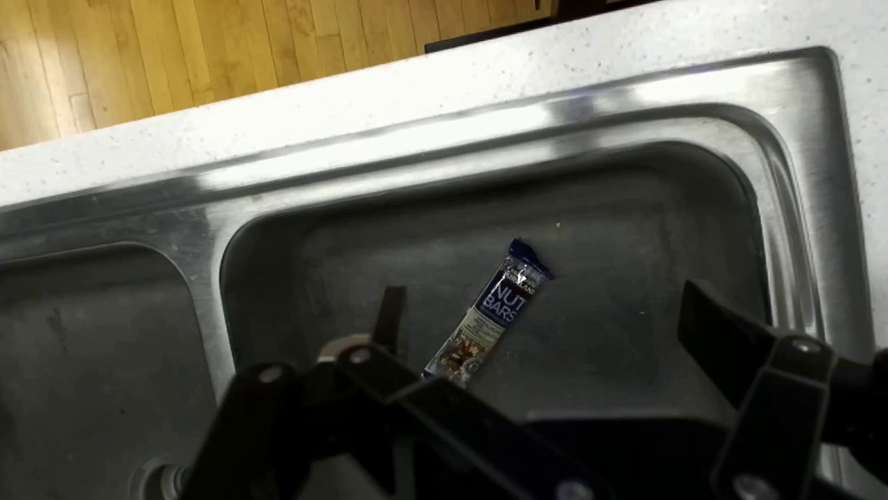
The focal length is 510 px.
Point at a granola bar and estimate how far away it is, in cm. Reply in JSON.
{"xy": [489, 305], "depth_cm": 44.3}
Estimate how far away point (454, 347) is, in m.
0.460
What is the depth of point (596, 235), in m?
0.434
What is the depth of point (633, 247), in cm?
42.9
